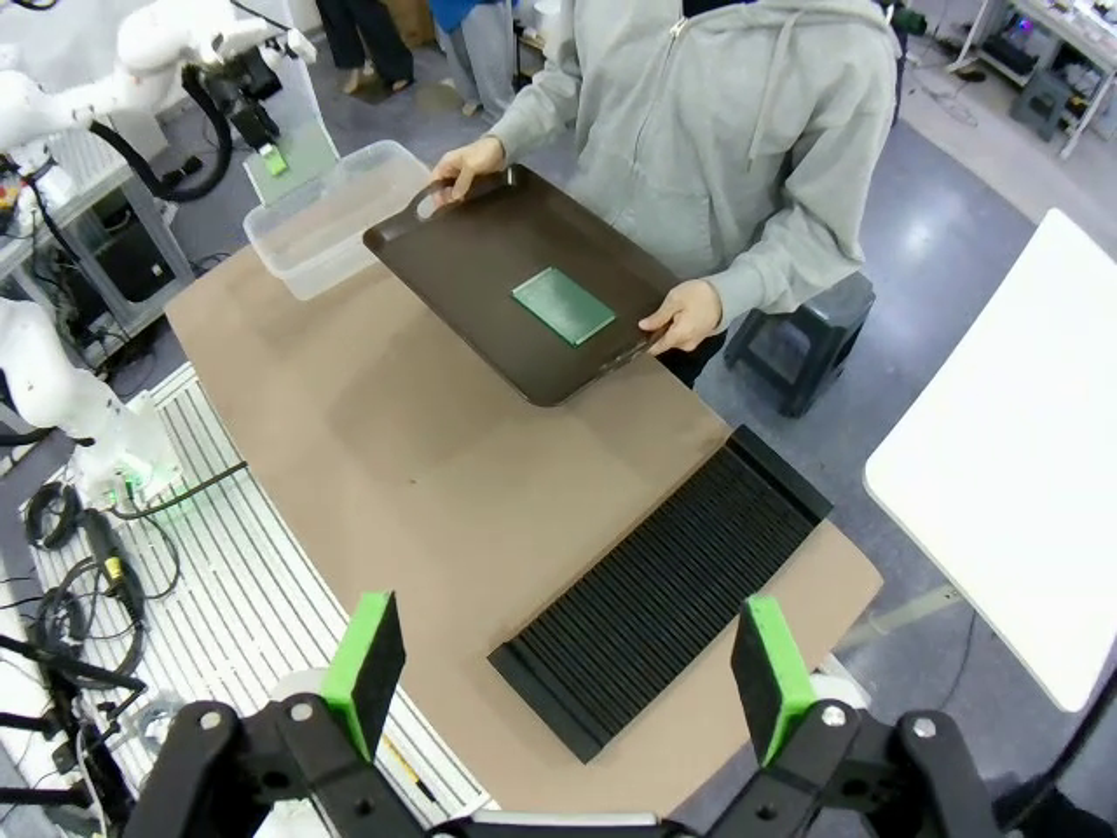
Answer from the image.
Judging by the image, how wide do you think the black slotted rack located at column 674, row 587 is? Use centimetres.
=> 17.8 cm
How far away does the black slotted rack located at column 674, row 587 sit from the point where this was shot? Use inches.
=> 31.1 in
